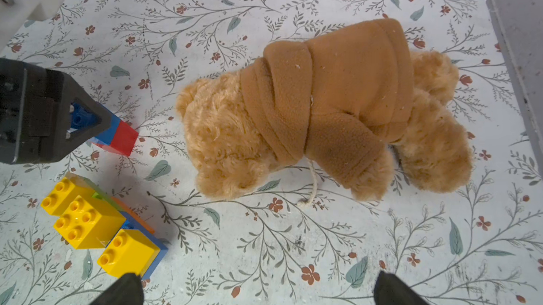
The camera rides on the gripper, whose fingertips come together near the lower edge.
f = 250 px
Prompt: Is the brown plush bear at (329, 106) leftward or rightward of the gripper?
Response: right

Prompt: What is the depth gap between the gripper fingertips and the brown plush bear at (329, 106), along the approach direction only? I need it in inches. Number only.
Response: 5.4

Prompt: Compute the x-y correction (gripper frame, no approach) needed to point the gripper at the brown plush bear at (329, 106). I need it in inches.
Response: right: 2.2 / up: 1.0

